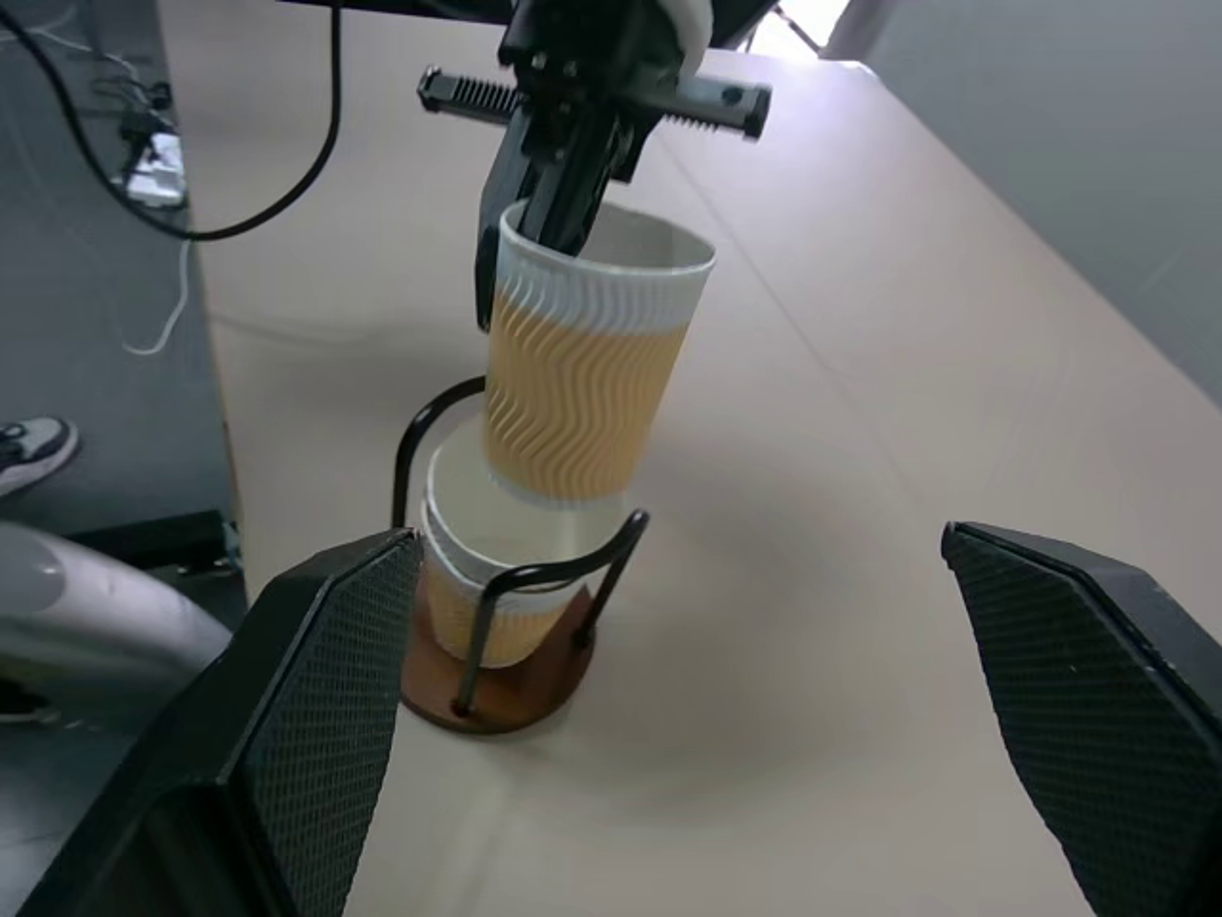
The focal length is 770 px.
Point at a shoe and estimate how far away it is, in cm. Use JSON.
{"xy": [35, 447], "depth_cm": 120.5}
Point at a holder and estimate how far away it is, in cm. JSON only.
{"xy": [461, 696], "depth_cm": 31.2}
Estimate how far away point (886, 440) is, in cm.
51.5
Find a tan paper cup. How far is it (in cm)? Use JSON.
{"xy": [592, 325], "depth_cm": 20.3}
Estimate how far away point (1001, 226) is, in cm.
78.5
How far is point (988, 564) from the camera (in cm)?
9.3
